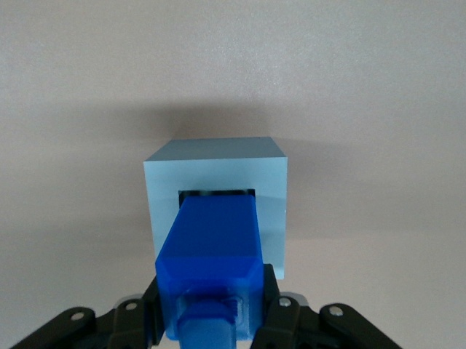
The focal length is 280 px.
Question: With the gripper opened to 2.8cm, will the blue block located at 209,262 fit between the fingers?
Answer: no

Question: Depth to the blue block located at 209,262, please.
Answer: 12.0cm

